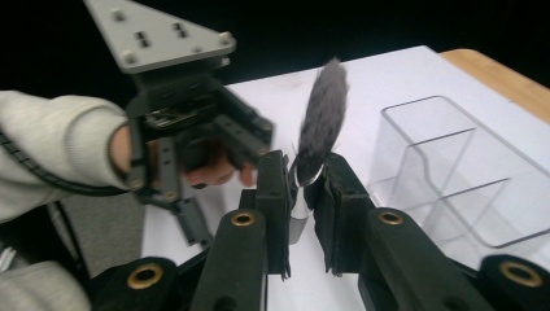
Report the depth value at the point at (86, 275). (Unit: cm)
46.8 cm

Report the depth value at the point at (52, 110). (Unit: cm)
28.3 cm

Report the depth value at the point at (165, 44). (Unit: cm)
16.9 cm

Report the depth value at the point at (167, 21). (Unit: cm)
17.4 cm

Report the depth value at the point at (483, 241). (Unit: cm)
16.8 cm

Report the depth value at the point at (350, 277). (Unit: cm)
24.4 cm

